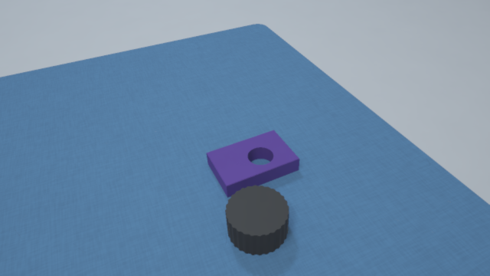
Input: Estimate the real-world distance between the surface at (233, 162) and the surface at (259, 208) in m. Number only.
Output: 0.065
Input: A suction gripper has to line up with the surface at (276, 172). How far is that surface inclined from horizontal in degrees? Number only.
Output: 89
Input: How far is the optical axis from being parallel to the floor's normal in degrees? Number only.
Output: 50
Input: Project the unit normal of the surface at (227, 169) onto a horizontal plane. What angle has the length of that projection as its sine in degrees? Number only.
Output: 0
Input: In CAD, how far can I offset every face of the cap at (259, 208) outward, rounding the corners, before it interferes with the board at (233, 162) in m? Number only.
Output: 0.016
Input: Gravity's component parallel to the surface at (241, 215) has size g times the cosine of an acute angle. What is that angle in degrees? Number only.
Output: 90
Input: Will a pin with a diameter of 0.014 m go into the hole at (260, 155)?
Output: yes
